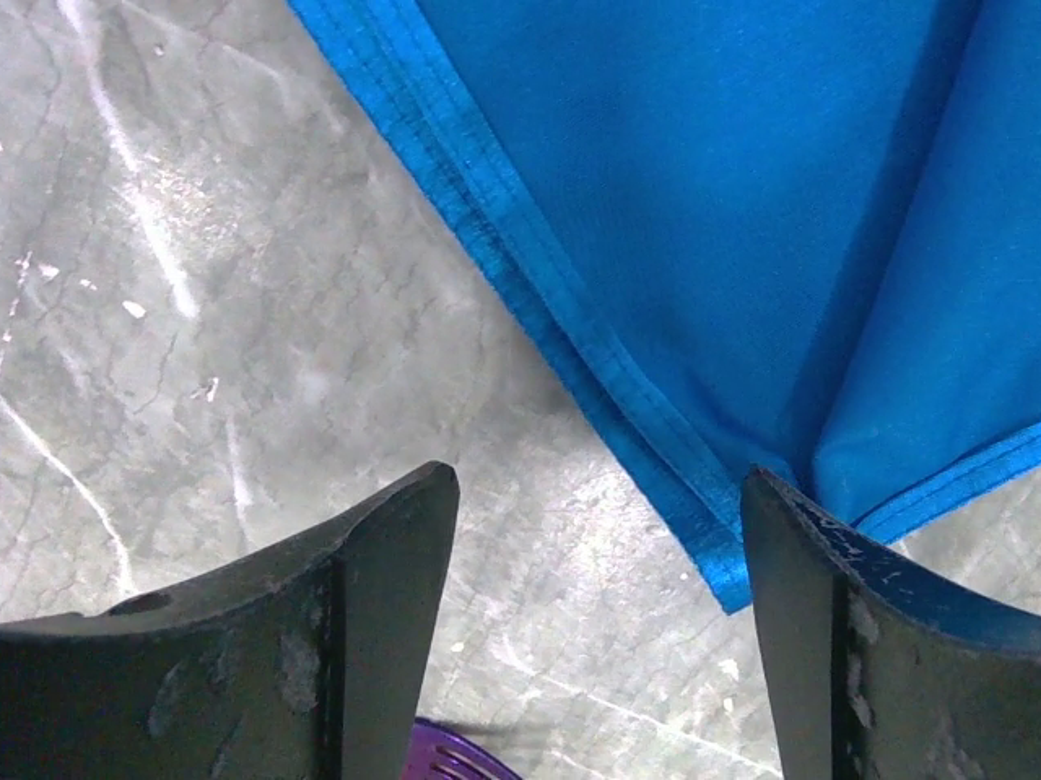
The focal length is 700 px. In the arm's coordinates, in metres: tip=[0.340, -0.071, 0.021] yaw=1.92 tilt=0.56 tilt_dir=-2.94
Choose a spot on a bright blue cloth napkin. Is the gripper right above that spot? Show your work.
Bright blue cloth napkin: at (872, 234)
Going straight down, the gripper lands at: (592, 453)
Error right in the picture ≈ 0.058 m
Error up in the picture ≈ 0.049 m
Picture right, in the arm's axes = (cos(yaw), sin(yaw)) = (cos(1.92), sin(1.92)) = (-0.342, 0.940)
Picture up, in the arm's axes = (-sin(yaw), cos(yaw)) = (-0.940, -0.342)
Move = error right * picture right + error up * picture up = 0.058 * (-0.342, 0.940) + 0.049 * (-0.940, -0.342) = (-0.066, 0.038) m
New position = tip + move = (0.340, -0.071) + (-0.066, 0.038) = (0.274, -0.033) m
Length of the move = sqrt((-0.066)^2 + 0.038^2) = 0.076 m
Lined up (within 0.02 m)? 0.076 >= 0.02, so no
